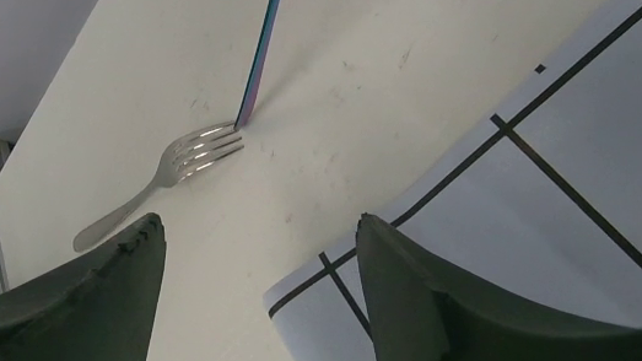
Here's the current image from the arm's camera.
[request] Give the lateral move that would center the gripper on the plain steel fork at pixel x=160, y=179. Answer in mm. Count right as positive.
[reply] -61
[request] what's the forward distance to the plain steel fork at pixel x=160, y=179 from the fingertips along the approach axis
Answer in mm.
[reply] 93
